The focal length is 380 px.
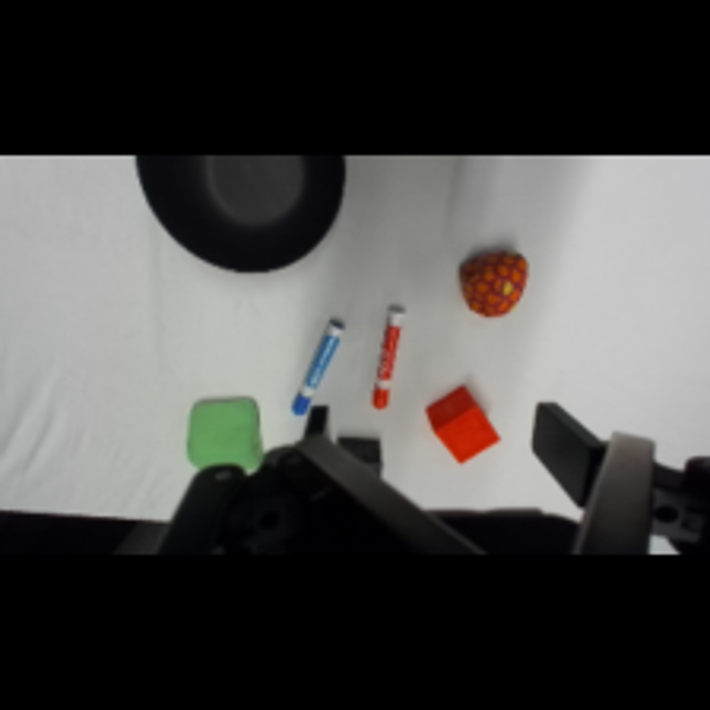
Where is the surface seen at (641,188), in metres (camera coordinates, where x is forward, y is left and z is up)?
(0.389, -0.290, 0.174)

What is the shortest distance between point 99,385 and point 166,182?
26.1 cm

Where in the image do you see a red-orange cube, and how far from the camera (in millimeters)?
(461, 423), 433 millimeters

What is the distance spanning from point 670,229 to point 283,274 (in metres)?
0.41

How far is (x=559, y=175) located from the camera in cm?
38.3

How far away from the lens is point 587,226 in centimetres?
40.1

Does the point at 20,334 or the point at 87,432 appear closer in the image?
the point at 20,334

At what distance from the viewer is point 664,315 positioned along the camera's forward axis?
0.44 m

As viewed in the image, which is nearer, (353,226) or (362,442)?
(353,226)

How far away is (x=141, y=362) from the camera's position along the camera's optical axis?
0.45 metres

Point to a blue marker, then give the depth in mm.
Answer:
(318,366), 438 mm

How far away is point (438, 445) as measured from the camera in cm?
49.5

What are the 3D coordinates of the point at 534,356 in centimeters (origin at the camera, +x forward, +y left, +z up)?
(45.3, -21.0, 0.4)

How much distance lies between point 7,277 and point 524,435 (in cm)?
62.4

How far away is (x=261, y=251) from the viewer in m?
0.38

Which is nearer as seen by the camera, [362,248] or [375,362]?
[362,248]

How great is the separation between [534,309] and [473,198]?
0.462 feet

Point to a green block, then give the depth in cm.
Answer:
(223, 432), 45.3 cm

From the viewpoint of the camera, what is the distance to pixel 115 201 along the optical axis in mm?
386

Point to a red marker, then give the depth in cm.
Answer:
(388, 356), 43.4 cm

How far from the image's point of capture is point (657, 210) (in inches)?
15.61
